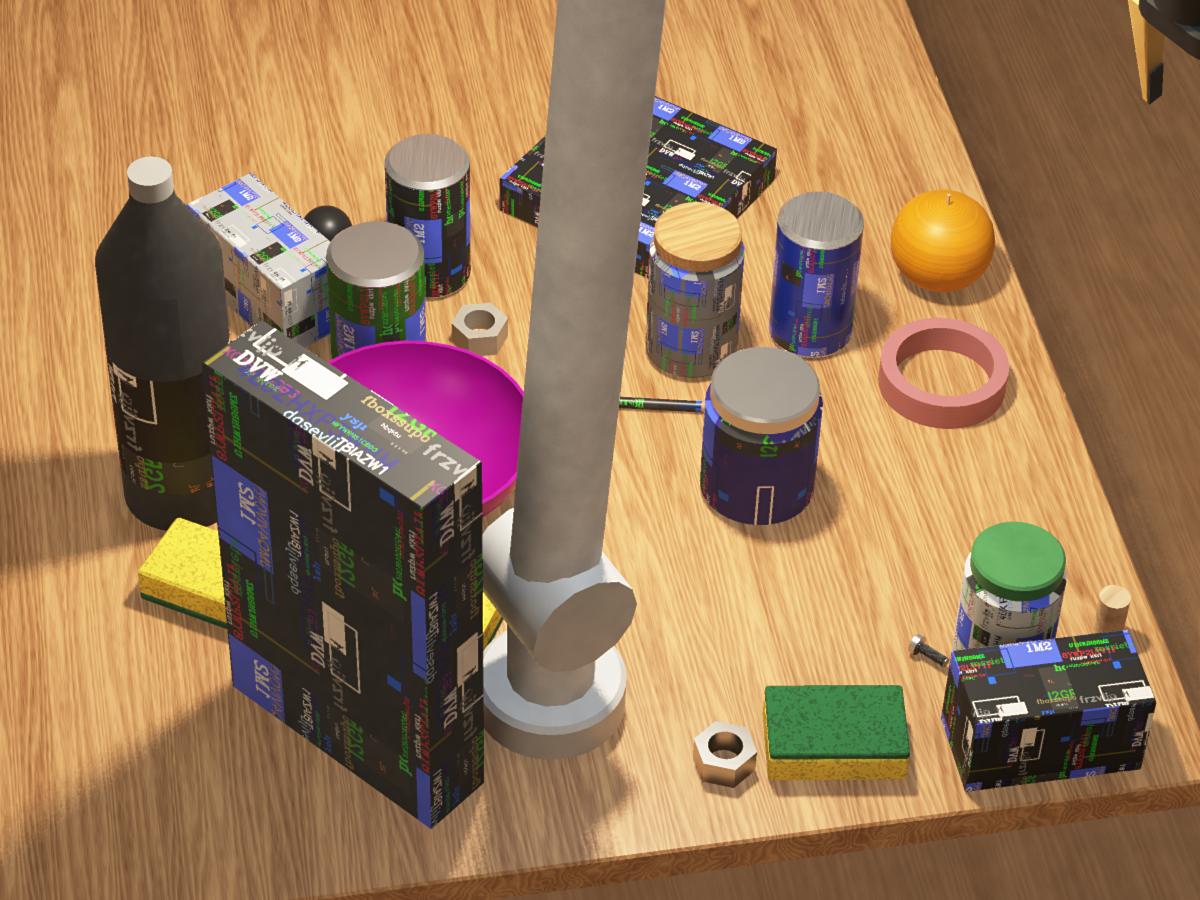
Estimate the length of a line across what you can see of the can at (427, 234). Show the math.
Real span ≈ 13.2 cm
Edge pixels: (426, 134), (428, 298)
Span in the image = √((428 − 426)² + (298 − 134)²) = 164 px
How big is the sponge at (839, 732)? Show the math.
Real span ≈ 9.8 cm
Edge pixels: (764, 732), (907, 732)
Span in the image = 907 − 764 = 143 px
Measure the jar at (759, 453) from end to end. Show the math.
Real span ≈ 13.2 cm
Edge pixels: (753, 524), (768, 347)
Span in the image = √((768 − 753)² + (524 − 347)²) = 178 px
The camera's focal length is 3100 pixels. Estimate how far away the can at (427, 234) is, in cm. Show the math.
Distance = focal length × real span ÷ span in the image = 3100 × 13.2 ÷ 164 = 249.5 cm
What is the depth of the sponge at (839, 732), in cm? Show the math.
Distance = focal length × real span ÷ span in the image = 3100 × 9.8 ÷ 143 = 212.4 cm
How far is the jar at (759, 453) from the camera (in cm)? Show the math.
Distance = focal length × real span ÷ span in the image = 3100 × 13.2 ÷ 178 = 229.9 cm
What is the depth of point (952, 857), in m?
3.037
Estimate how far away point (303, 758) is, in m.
2.138
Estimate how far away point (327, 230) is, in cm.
246.6
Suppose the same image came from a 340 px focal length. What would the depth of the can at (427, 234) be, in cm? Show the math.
Distance = focal length × real span ÷ span in the image = 340 × 13.2 ÷ 164 = 27.4 cm
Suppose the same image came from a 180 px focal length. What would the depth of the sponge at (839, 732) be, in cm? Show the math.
Distance = focal length × real span ÷ span in the image = 180 × 9.8 ÷ 143 = 12.3 cm
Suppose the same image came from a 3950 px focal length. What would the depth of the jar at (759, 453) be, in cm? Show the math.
Distance = focal length × real span ÷ span in the image = 3950 × 13.2 ÷ 178 = 292.9 cm
